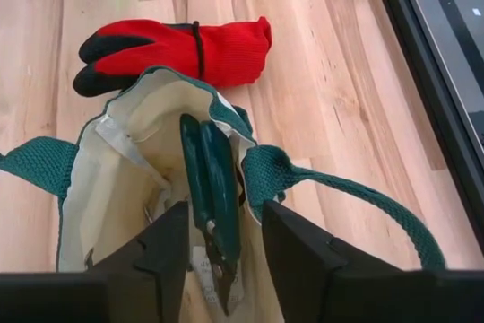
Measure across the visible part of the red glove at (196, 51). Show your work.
True size ~ 17.6 cm
Endpoints: (82, 60), (269, 46)
Size in the image = sqrt((269 - 82)**2 + (60 - 46)**2) = 188 px
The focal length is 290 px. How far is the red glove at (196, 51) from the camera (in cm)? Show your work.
Depth = focal length * true size / size in the image = 290 * 17.6 / 188 = 27.1 cm
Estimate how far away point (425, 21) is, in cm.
31.4
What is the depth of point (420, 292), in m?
0.04
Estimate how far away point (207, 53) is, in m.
0.27
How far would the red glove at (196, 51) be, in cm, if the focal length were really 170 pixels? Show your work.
Depth = focal length * true size / size in the image = 170 * 17.6 / 188 = 15.9 cm
